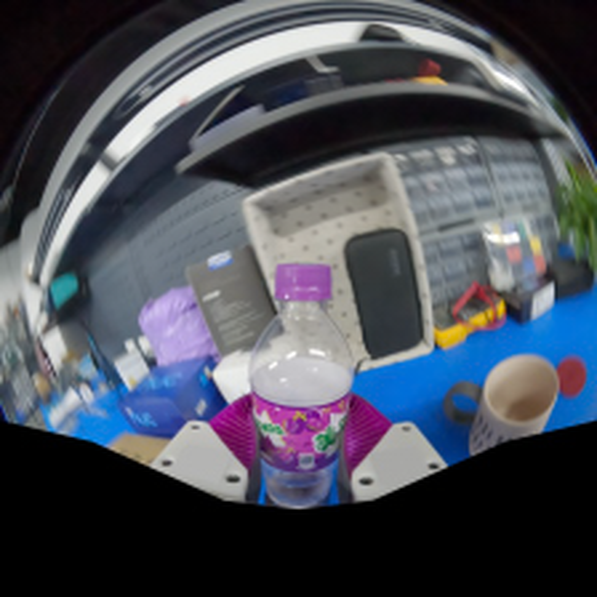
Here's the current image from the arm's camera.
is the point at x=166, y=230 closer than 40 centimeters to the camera no
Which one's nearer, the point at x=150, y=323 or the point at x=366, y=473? the point at x=366, y=473
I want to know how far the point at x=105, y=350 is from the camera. 98.8 centimeters
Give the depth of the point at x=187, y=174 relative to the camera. 32.9 centimeters
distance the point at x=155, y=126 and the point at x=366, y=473 72.6 centimeters
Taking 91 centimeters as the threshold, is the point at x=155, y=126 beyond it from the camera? no
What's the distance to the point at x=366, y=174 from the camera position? 35.0 centimeters
